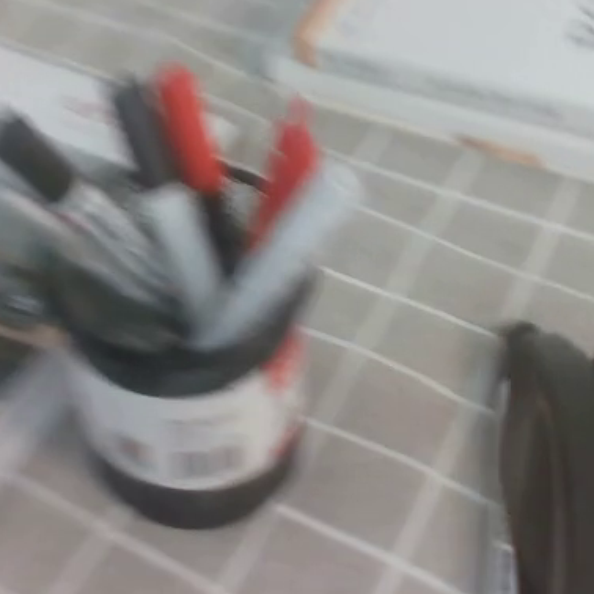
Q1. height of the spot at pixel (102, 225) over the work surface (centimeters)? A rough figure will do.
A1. 10

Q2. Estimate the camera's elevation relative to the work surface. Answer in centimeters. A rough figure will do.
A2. 31

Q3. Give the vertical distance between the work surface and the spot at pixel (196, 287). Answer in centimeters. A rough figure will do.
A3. 7

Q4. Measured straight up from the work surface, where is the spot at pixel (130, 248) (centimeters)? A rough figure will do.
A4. 9

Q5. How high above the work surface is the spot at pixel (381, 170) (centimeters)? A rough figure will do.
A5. 0

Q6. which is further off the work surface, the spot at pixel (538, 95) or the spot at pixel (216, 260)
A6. spot at pixel (216, 260)

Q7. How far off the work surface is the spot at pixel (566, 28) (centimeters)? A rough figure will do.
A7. 4

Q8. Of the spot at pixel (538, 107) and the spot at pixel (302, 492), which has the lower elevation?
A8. spot at pixel (302, 492)

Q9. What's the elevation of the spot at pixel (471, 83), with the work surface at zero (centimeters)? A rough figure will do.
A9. 3

